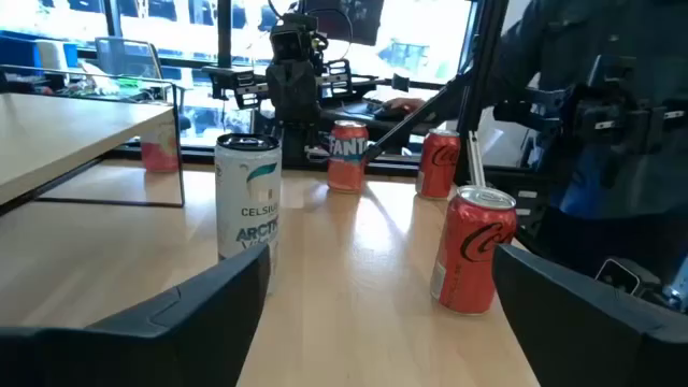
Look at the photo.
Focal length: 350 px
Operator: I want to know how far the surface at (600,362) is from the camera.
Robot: Approximately 66 millimetres.
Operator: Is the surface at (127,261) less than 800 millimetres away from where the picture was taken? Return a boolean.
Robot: True
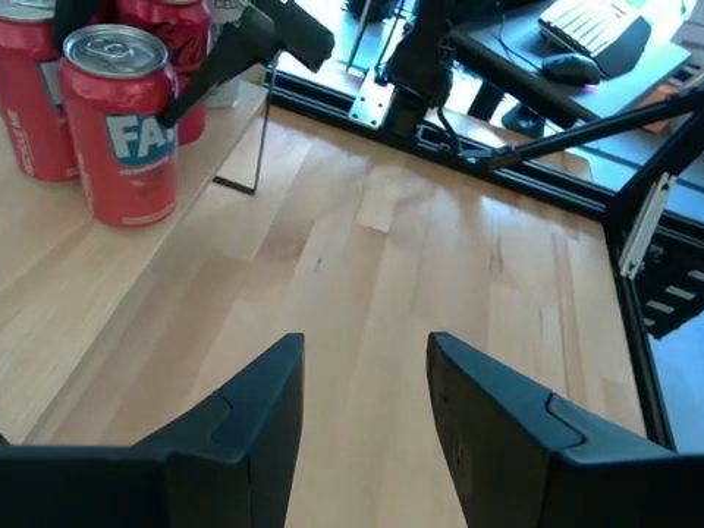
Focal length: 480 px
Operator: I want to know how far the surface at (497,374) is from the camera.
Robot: Approximately 82 millimetres.
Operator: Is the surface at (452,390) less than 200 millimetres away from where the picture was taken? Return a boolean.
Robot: True
